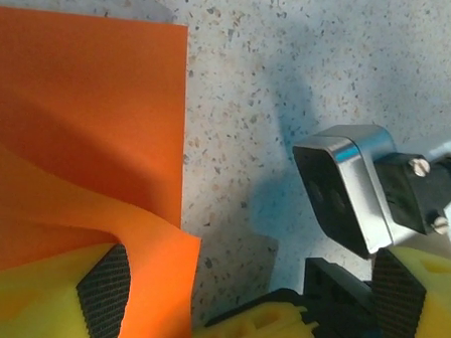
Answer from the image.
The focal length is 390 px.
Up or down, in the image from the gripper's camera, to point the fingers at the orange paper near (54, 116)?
Up.
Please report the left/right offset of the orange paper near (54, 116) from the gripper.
Left by 48 mm.
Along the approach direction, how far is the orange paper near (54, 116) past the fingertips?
16 mm.
